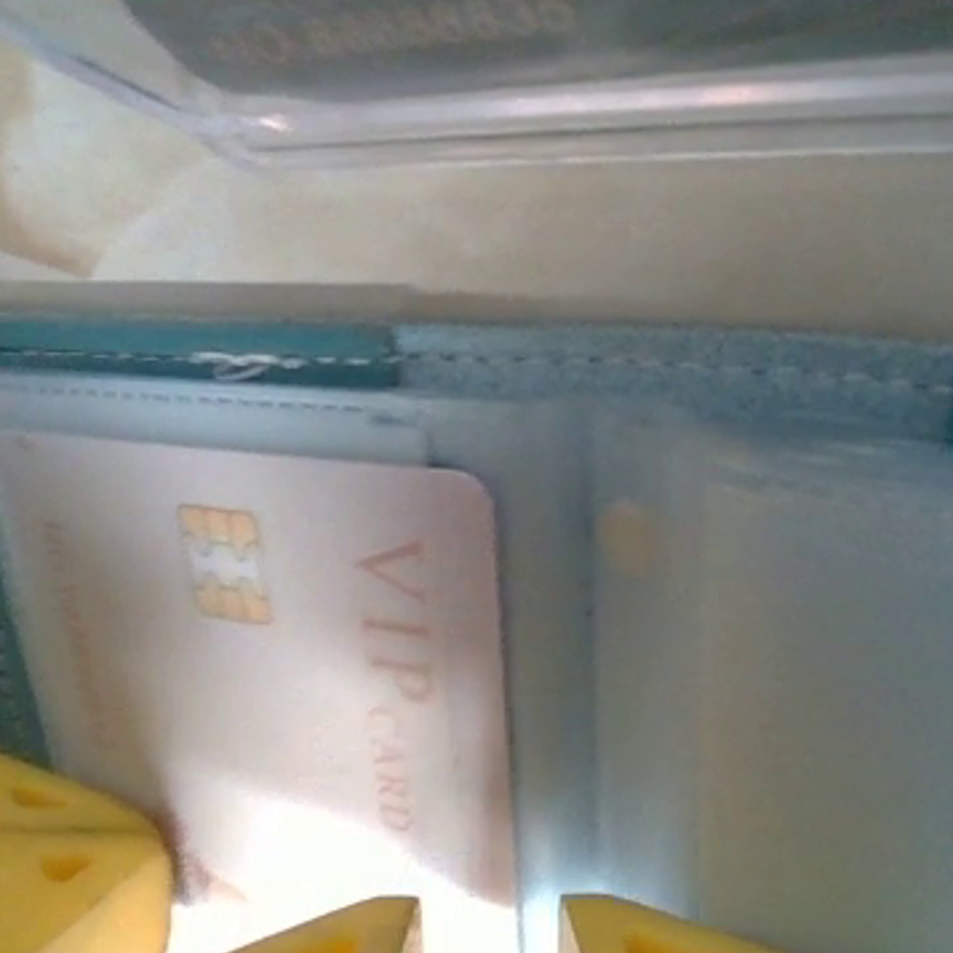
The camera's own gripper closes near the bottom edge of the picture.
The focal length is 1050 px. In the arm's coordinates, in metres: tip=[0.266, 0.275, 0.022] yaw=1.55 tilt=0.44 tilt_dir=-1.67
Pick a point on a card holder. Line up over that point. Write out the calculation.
Card holder: pixel (922, 658)
Spot straight below the gripper: (520, 900)
Offset right in the picture ≈ 0.030 m
Offset up in the picture ≈ 0.032 m
Picture right, in the arm's axes = (cos(yaw), sin(yaw)) = (cos(1.55), sin(1.55)) = (0.021, 1.000)
Picture up, in the arm's axes = (-sin(yaw), cos(yaw)) = (-1.000, 0.021)
Move = offset right × picture right + offset up × picture up = 0.030 × (0.021, 1.000) + 0.032 × (-1.000, 0.021) = (-0.031, 0.031) m
Target = tip + move = (0.266, 0.275) + (-0.031, 0.031) = (0.235, 0.306) m
Length of the move = √((-0.031)² + 0.031²) = 0.044 m
Lined up before moving (within 0.02 m)? 0.044 ≥ 0.02, so no
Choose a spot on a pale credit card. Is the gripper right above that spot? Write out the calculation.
Pale credit card: pixel (262, 642)
Spot straight below the gripper: (520, 900)
Offset right in the picture ≈ -0.026 m
Offset up in the picture ≈ 0.022 m
Picture right, in the arm's axes = (cos(yaw), sin(yaw)) = (cos(1.55), sin(1.55)) = (0.021, 1.000)
Picture up, in the arm's axes = (-sin(yaw), cos(yaw)) = (-1.000, 0.021)
Move = offset right × picture right + offset up × picture up = -0.026 × (0.021, 1.000) + 0.022 × (-1.000, 0.021) = (-0.023, -0.026) m
Target = tip + move = (0.266, 0.275) + (-0.023, -0.026) = (0.243, 0.249) m
Length of the move = √((-0.023)² + (-0.026)²) = 0.035 m
Lined up (within 0.02 m)? 0.035 ≥ 0.02, so no
